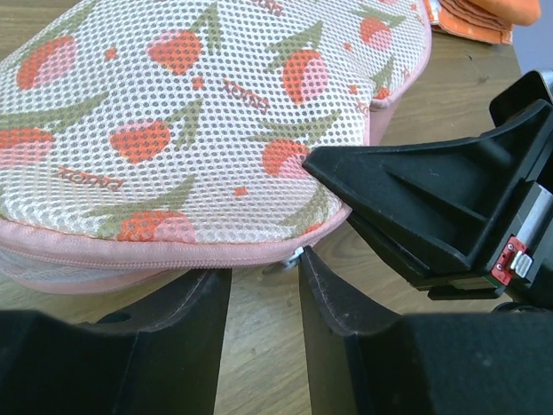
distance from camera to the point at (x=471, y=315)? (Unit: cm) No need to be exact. Approximately 3 cm
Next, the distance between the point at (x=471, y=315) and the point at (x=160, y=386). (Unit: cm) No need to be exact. Approximately 5 cm
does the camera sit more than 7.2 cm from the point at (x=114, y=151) Yep
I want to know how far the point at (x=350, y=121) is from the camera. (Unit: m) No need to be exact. Approximately 0.16 m
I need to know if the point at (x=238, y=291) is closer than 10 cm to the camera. Nope
